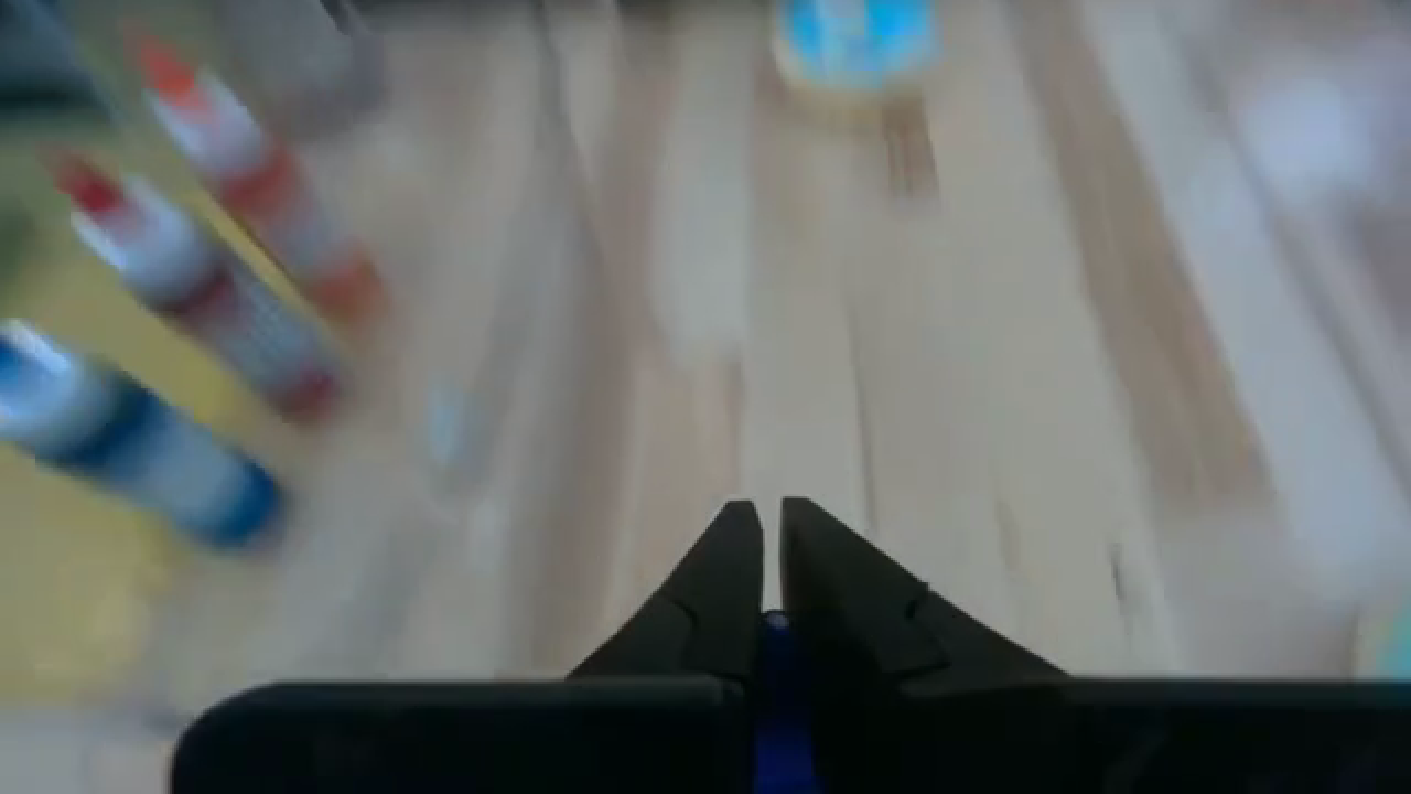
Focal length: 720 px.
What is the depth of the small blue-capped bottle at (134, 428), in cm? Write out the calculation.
Physical span ≈ 3.2 cm
Opposite edges: (104, 488), (152, 394)
Span in the image = √((152 - 104)² + (488 - 394)²) = 106 px
Distance = focal length × physical span / span in the image = 720 × 3.2 / 106 = 21.7 cm
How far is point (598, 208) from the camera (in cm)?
36.7
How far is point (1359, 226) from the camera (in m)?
0.290
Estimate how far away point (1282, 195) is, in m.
0.305
